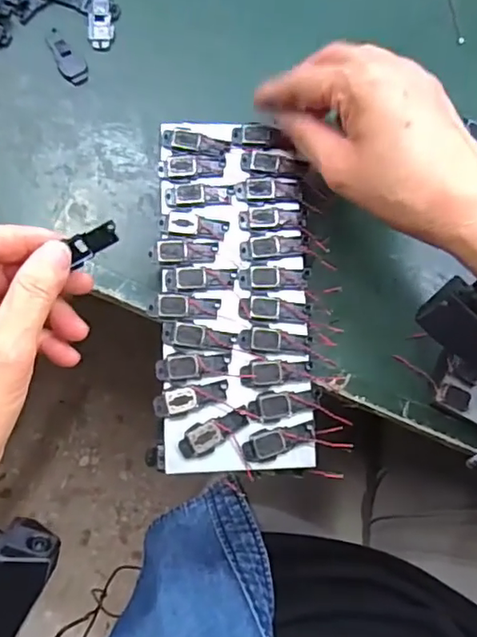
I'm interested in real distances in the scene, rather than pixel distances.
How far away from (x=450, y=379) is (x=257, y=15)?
0.27 meters

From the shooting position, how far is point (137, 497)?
993 millimetres

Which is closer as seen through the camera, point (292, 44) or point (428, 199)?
point (428, 199)

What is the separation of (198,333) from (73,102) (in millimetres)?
171

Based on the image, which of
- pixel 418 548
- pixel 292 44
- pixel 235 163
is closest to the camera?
pixel 235 163

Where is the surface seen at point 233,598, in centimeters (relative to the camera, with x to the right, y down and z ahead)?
(-0.3, 18.3, 37.7)

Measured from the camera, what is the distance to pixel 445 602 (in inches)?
15.97

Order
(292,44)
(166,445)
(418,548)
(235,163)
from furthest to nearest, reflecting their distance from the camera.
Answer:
(418,548), (292,44), (235,163), (166,445)

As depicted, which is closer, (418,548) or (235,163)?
(235,163)

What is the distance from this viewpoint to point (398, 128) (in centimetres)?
26.0

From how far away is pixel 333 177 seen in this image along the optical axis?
290 millimetres

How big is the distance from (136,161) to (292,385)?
0.551 ft

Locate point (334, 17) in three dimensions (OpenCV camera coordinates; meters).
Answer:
(0.065, -0.205, 0.387)

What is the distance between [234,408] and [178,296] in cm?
6.8

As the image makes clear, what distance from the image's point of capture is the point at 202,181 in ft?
1.09

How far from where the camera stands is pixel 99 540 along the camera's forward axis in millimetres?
973

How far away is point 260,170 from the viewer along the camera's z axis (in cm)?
33.6

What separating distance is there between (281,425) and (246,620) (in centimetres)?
14.2

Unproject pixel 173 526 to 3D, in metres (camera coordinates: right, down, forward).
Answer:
(-0.052, 0.166, 0.458)

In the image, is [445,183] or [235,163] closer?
[445,183]

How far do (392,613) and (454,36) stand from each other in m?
0.40

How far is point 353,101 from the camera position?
26.9cm

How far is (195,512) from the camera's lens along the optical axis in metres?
0.47
